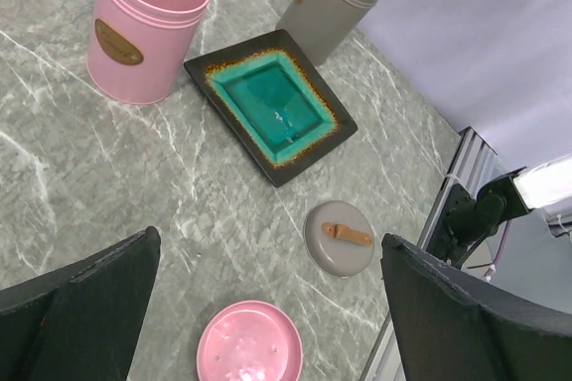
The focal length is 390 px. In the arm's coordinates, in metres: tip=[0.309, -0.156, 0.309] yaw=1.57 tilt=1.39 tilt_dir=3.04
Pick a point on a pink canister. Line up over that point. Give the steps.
Pink canister: pixel (145, 19)
Going straight down, the gripper lands at: (139, 334)
Error right in the picture ≈ -0.065 m
Error up in the picture ≈ 0.258 m
Picture right, in the arm's axes = (cos(yaw), sin(yaw)) = (cos(1.57), sin(1.57)) = (0.001, 1.000)
Picture up, in the arm's axes = (-sin(yaw), cos(yaw)) = (-1.000, 0.001)
Move = error right · picture right + error up · picture up = -0.065 · (0.001, 1.000) + 0.258 · (-1.000, 0.001) = (-0.258, -0.065) m
Target = tip + move = (0.309, -0.156) + (-0.258, -0.065) = (0.051, -0.221) m
Length of the move = √((-0.258)² + (-0.065)²) = 0.266 m
Lined up before the move (within 0.02 m)? 0.266 ≥ 0.02, so no
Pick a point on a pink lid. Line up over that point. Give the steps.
Pink lid: pixel (249, 348)
Going straight down, the gripper lands at: (139, 334)
Error right in the picture ≈ 0.115 m
Error up in the picture ≈ -0.007 m
Picture right, in the arm's axes = (cos(yaw), sin(yaw)) = (cos(1.57), sin(1.57)) = (0.001, 1.000)
Picture up, in the arm's axes = (-sin(yaw), cos(yaw)) = (-1.000, 0.001)
Move = error right · picture right + error up · picture up = 0.115 · (0.001, 1.000) + (-0.007) · (-1.000, 0.001) = (0.007, 0.115) m
Target = tip + move = (0.309, -0.156) + (0.007, 0.115) = (0.316, -0.041) m
Length of the move = √(0.007² + 0.115²) = 0.115 m
Lined up before the move (within 0.02 m)? 0.115 ≥ 0.02, so no
